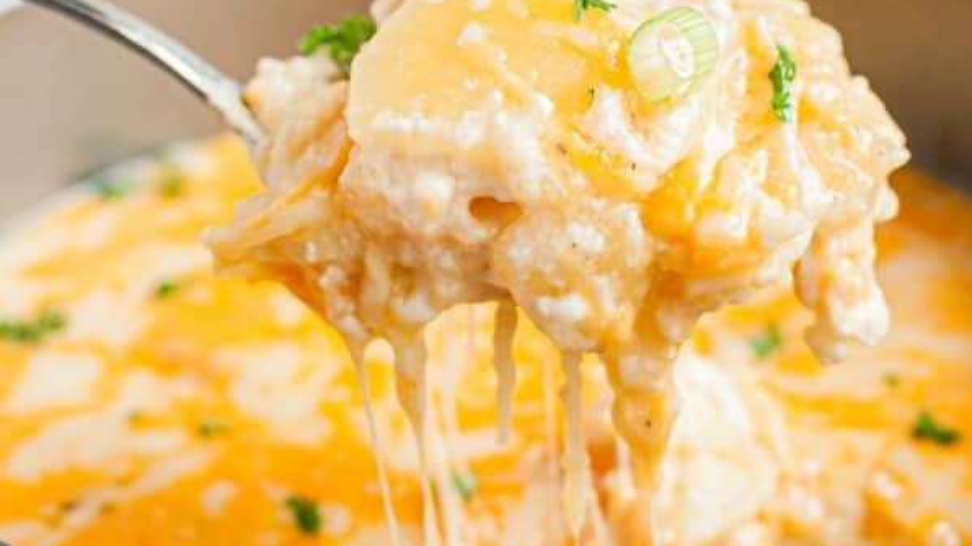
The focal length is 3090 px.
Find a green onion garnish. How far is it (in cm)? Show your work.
Pixel: (671, 54)
Edge pixels: (641, 96), (702, 13)
Size in the image = sqrt((702 - 641)**2 + (96 - 13)**2) = 103 px
Real size ~ 1.5 cm
Depth = focal length * real size / size in the image = 3090 * 1.5 / 103 = 45.0 cm
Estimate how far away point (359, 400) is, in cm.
52.9
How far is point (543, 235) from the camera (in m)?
0.437
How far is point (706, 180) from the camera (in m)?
0.439
